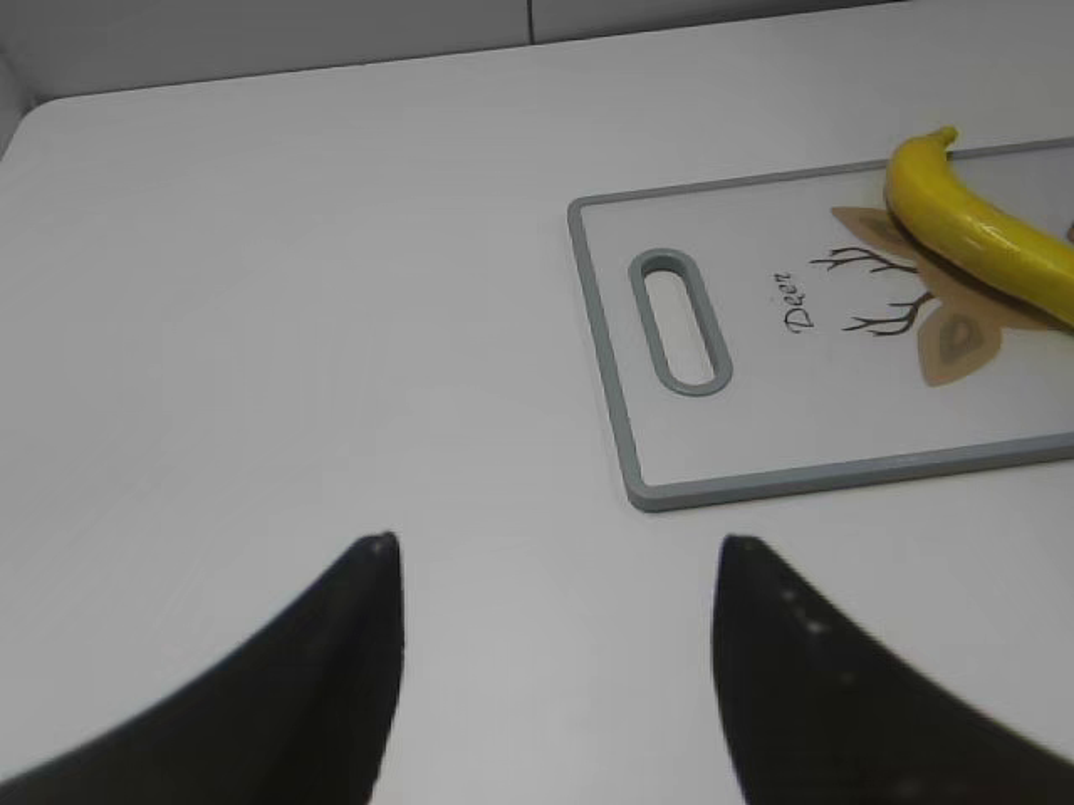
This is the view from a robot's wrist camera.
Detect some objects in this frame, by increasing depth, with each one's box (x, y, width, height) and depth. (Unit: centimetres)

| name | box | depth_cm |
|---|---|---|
| yellow banana | [886, 127, 188, 198] | 42.0 |
| white cutting board | [569, 141, 505, 369] | 42.5 |

